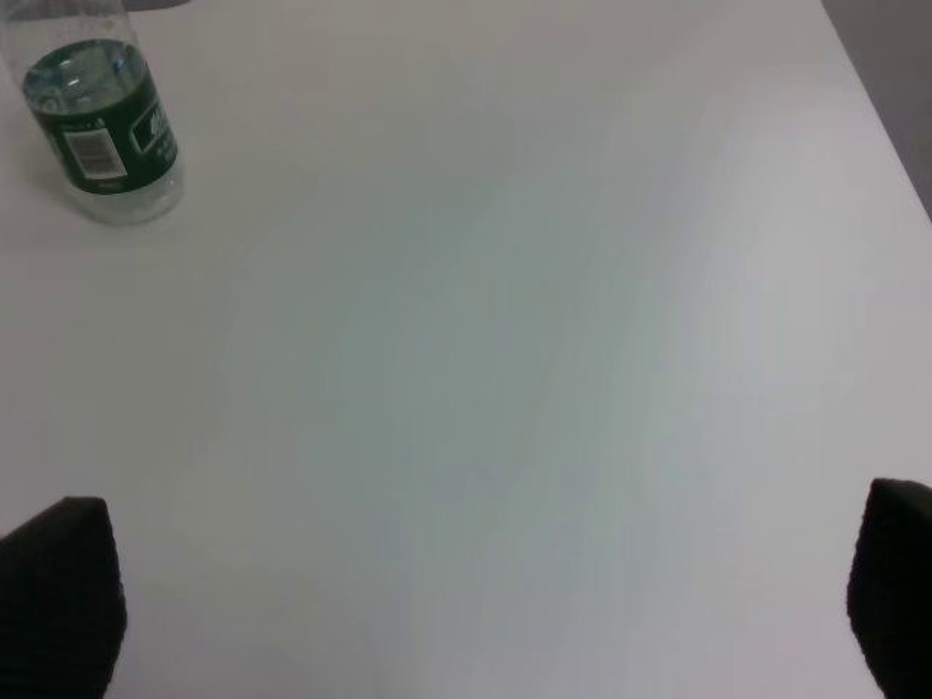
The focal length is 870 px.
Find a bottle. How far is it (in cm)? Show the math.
Pixel: (98, 131)
Opposite edges: (40, 124), (152, 79)
Size in pixels = √((152 - 40)² + (124 - 79)²) = 121 px
Physical size ≈ 5.4 cm
Distance = focal length · physical size / size in pixels = 870 · 5.4 / 121 = 38.8 cm
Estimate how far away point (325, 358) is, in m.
0.395
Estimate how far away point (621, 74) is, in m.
0.515
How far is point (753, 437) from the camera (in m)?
0.363
